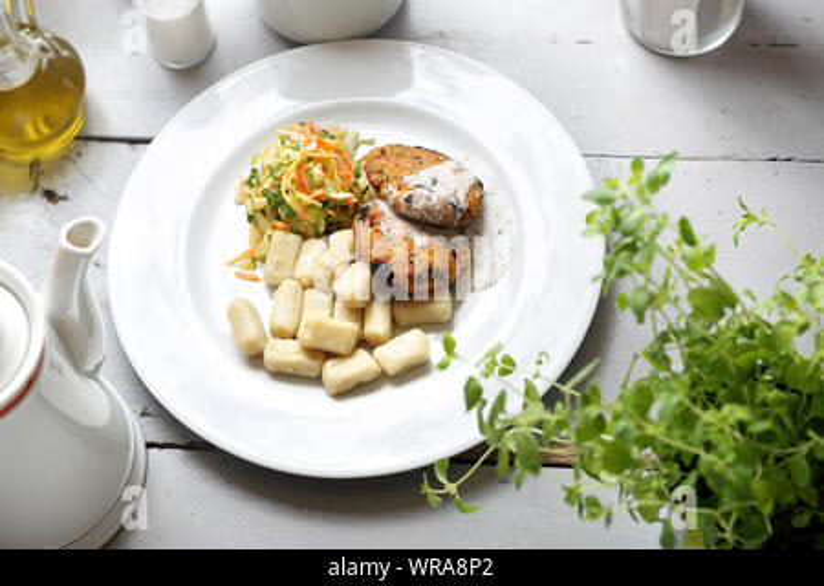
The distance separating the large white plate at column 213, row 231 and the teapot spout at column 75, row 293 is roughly 0.201 m.
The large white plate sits 0.892 m from the camera.
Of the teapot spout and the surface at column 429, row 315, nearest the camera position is the teapot spout.
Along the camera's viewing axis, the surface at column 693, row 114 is 0.934 m out.
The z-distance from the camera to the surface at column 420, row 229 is 0.870 m.
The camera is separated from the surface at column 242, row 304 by 0.847 m.
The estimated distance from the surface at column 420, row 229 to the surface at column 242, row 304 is 0.118 m.
